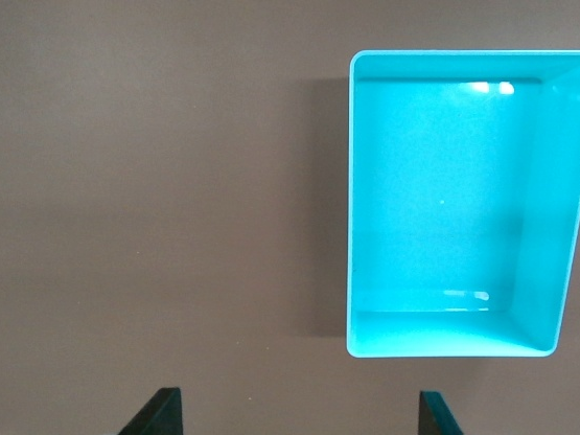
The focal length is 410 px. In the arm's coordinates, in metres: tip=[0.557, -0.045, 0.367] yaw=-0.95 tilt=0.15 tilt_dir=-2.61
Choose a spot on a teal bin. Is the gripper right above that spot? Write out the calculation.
Teal bin: at (470, 141)
Going straight down, the gripper lands at: (322, 222)
Gap right in the image ≈ 0.183 m
Gap up in the image ≈ 0.099 m
Image right, in the arm's axes = (cos(yaw), sin(yaw)) = (cos(-0.95), sin(-0.95)) = (0.582, -0.813)
Image up, in the arm's axes = (-sin(yaw), cos(yaw)) = (0.813, 0.582)
Move = gap right × image right + gap up × image up = 0.183 × (0.582, -0.813) + 0.099 × (0.813, 0.582) = (0.187, -0.091) m
Goal = tip + move = (0.557, -0.045) + (0.187, -0.091) = (0.744, -0.136) m
Distance to move = √(0.187² + (-0.091)²) = 0.208 m
Lined up (within 0.02 m)? 0.208 ≥ 0.02, so no
